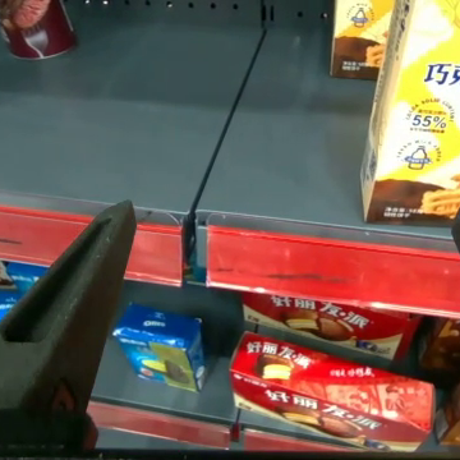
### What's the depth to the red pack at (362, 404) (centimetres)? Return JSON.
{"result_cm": 49.1}

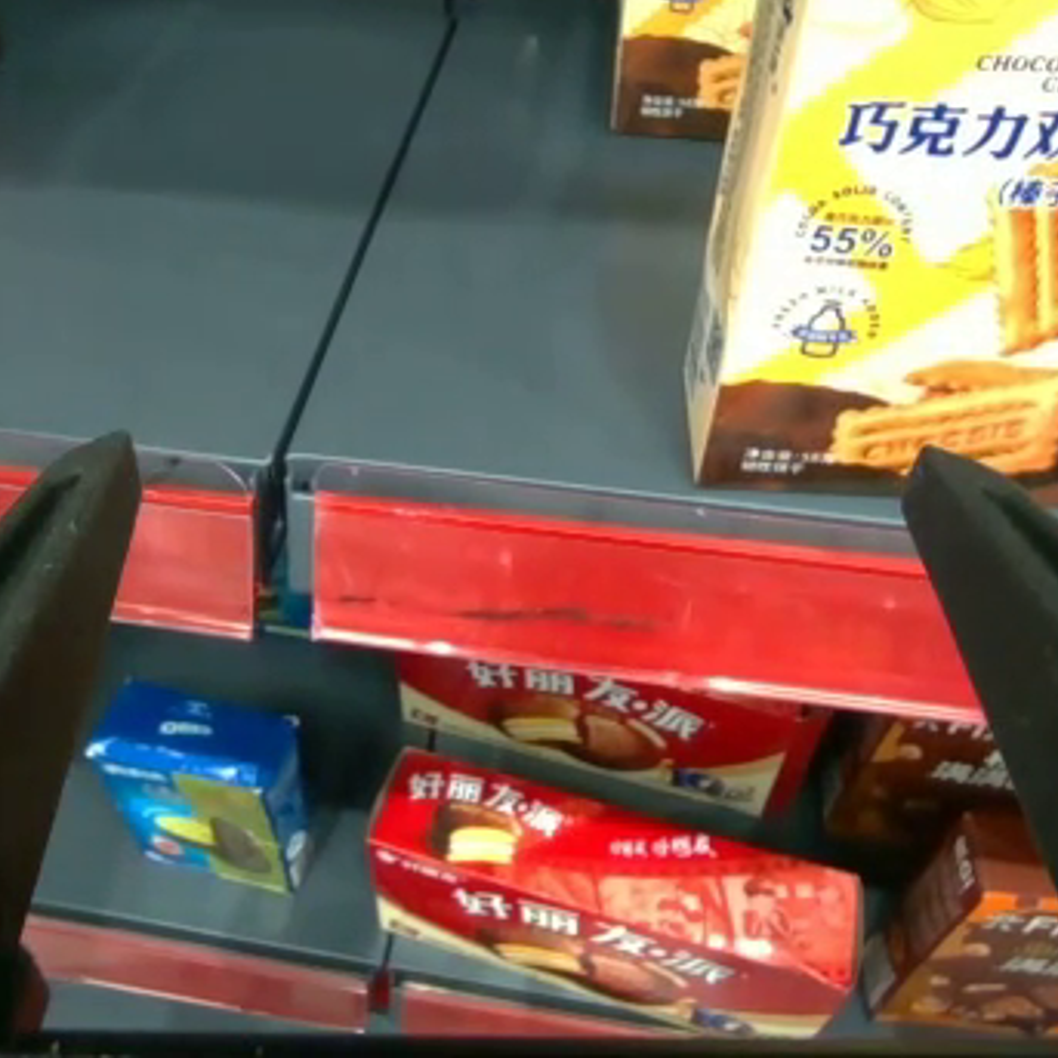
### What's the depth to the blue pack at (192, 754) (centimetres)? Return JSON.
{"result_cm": 53.6}

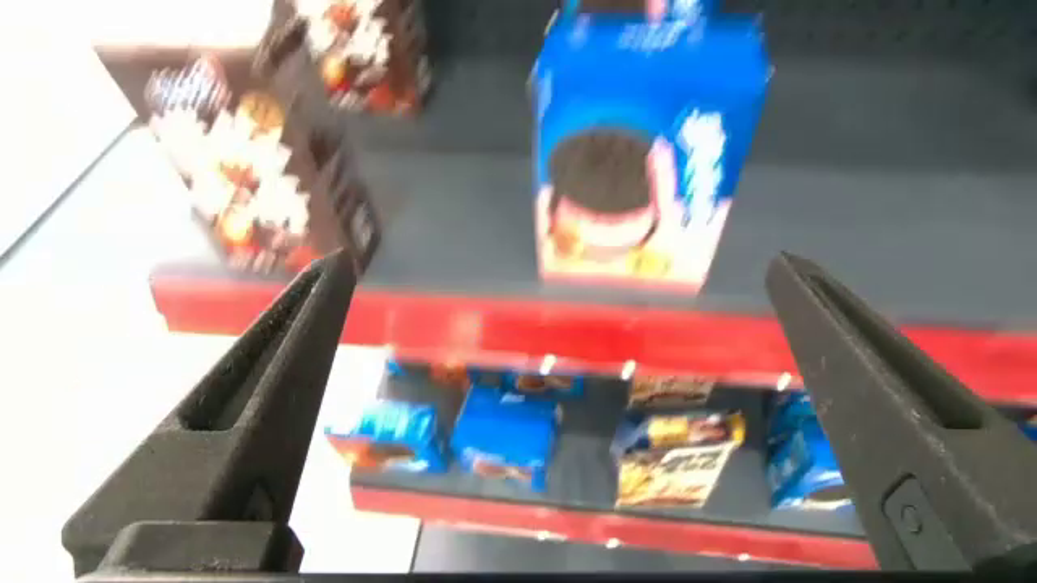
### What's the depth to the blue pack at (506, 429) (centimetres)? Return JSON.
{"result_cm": 58.6}

